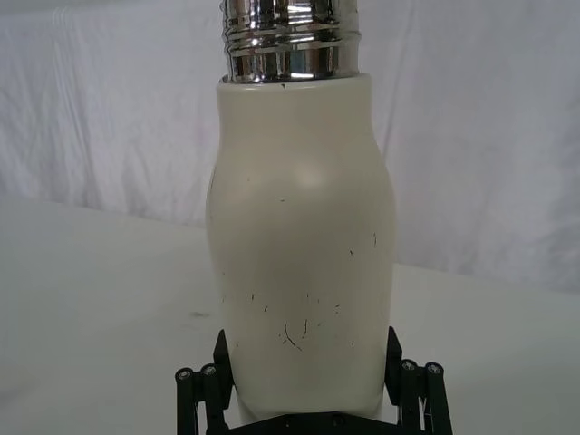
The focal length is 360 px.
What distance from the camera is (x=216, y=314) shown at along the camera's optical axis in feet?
1.094

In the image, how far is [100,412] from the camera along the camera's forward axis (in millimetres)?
239

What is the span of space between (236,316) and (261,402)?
0.130 ft

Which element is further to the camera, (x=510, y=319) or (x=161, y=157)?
(x=161, y=157)

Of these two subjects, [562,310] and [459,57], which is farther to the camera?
[459,57]

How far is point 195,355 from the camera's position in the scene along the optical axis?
285 millimetres

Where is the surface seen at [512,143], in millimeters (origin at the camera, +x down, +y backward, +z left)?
(-85, -379, -235)

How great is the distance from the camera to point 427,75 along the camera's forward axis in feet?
1.266

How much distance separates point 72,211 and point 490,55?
2.064 ft

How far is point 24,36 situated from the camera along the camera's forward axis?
591 mm

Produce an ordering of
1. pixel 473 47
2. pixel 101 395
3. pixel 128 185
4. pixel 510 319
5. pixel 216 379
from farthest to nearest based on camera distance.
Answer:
pixel 128 185
pixel 473 47
pixel 510 319
pixel 101 395
pixel 216 379

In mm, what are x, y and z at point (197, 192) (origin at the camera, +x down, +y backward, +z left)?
(-49, -569, 153)

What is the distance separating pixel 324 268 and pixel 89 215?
570 mm

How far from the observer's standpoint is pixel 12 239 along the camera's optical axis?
19.45 inches

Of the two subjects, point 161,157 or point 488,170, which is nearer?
point 488,170

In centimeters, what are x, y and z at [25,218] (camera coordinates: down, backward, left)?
(-0.7, -56.3, 42.6)

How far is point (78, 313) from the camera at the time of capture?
340 millimetres

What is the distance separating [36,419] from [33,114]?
0.613 m

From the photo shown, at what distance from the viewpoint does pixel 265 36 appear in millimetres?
95

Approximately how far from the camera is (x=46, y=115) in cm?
63.7

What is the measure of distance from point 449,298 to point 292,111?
1.033 feet

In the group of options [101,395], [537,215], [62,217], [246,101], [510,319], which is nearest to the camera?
[246,101]

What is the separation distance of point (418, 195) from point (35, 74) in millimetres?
662
